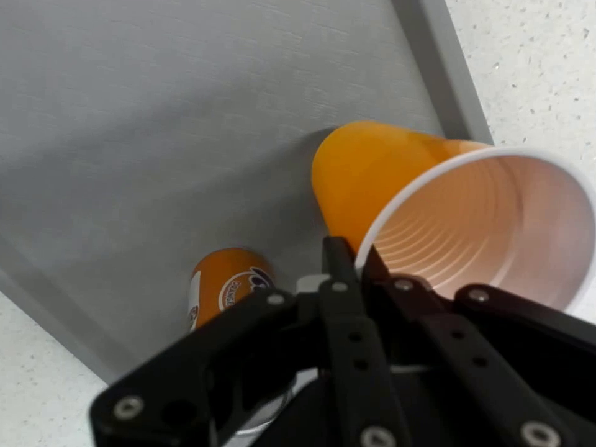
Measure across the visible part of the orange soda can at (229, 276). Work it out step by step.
True size ≈ 5.5 cm
Opposite edges: (188, 299), (263, 258)
Size in the image = √((263 - 188)² + (299 - 258)²) = 85 px
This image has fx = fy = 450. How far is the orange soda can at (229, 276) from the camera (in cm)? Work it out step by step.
Depth = focal length · true size / size in the image = 450 · 5.5 / 85 = 29.1 cm
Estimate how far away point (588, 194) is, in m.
0.15
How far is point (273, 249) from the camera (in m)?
0.31
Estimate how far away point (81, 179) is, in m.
0.27
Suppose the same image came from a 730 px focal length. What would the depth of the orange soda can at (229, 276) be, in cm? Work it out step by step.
Depth = focal length · true size / size in the image = 730 · 5.5 / 85 = 47.2 cm
